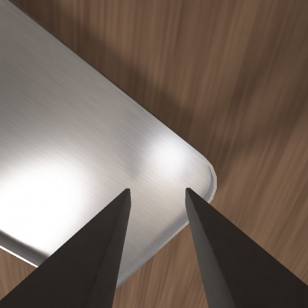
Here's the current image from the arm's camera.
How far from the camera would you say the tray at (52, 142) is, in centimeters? That's 12 centimeters.
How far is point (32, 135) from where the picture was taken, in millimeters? About 117 millimeters.
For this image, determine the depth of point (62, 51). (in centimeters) It's roughly 10 centimeters from the lens.
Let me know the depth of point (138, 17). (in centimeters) Point (138, 17) sits about 10 centimeters away.
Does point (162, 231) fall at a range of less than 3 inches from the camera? nope
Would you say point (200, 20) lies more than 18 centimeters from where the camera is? nope
